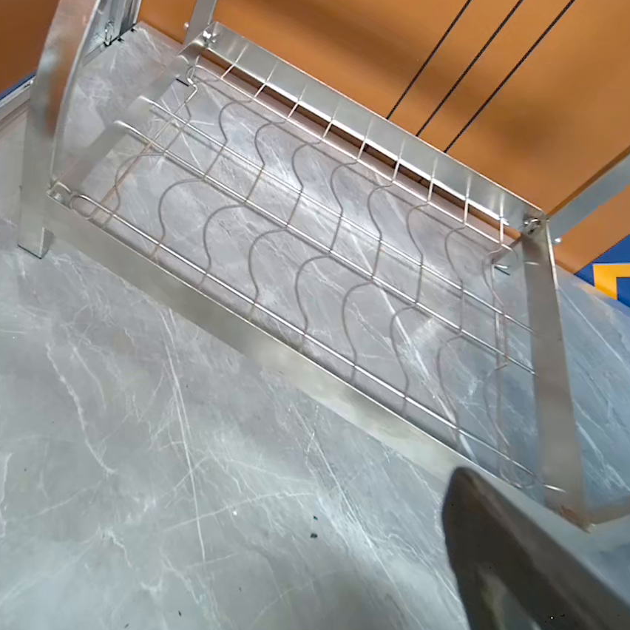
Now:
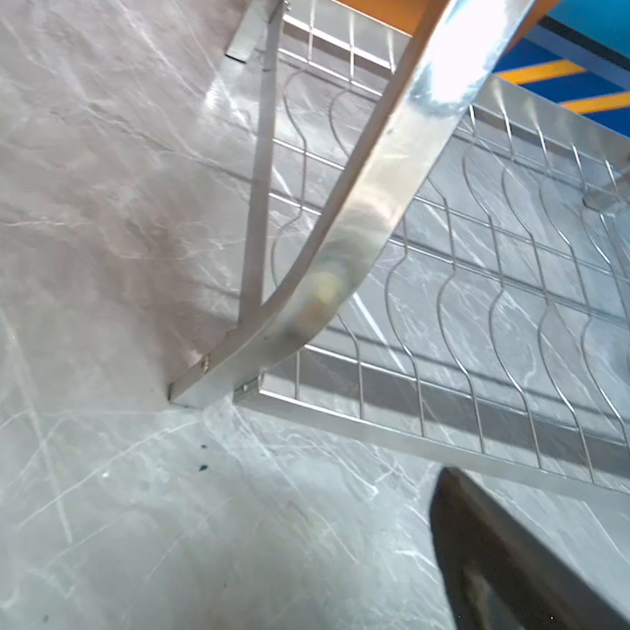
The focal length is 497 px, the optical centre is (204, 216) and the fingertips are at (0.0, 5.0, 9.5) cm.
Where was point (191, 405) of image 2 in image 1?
[307, 479]
